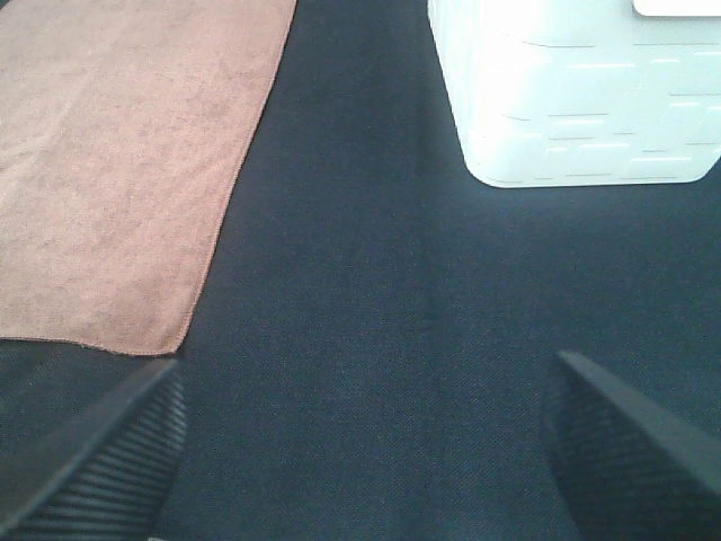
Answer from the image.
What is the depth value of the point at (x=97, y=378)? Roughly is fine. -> 36cm
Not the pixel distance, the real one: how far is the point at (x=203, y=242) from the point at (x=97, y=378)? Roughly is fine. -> 12cm
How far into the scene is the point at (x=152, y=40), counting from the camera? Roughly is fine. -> 60cm
